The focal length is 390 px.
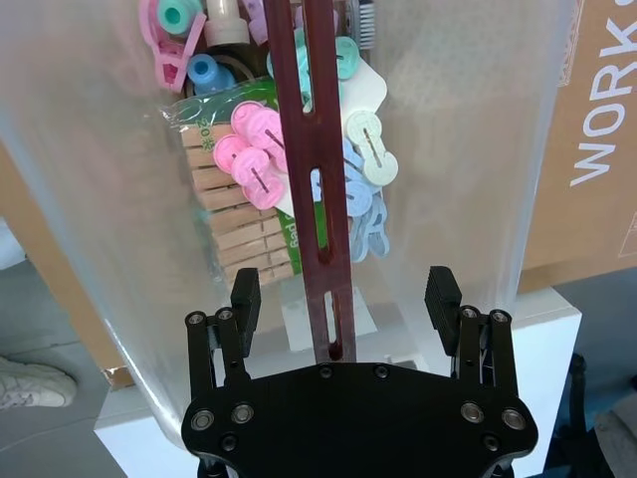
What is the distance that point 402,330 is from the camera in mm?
272

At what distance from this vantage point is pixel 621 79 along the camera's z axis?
1.042 feet

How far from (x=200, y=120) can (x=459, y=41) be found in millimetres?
193

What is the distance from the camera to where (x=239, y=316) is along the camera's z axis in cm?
16.1

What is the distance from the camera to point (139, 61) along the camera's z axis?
0.239 m

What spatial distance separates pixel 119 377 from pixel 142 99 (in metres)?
0.283

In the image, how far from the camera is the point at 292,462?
9.7cm

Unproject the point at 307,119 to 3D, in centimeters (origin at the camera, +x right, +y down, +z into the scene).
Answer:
(-0.3, -3.8, 12.2)

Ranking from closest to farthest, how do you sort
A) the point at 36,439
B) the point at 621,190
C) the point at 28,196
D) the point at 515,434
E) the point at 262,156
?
the point at 515,434 → the point at 262,156 → the point at 28,196 → the point at 621,190 → the point at 36,439

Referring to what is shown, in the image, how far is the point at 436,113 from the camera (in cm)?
30.4

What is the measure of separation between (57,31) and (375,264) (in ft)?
0.916

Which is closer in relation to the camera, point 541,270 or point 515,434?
point 515,434

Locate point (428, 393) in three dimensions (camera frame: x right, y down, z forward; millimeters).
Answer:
(33, 45, 114)

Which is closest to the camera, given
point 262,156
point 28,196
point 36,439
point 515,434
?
point 515,434

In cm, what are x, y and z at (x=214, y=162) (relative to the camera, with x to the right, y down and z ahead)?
(-6.8, -5.1, 26.0)

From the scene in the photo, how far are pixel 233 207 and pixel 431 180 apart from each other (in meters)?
0.168

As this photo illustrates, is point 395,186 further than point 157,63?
Yes

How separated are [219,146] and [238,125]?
1.8 cm

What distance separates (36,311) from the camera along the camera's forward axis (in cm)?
90.6

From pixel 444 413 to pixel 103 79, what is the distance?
262mm

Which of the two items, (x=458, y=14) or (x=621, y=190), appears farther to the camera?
(x=621, y=190)

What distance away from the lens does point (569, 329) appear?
0.408 meters

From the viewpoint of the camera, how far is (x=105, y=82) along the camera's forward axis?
24.3 cm
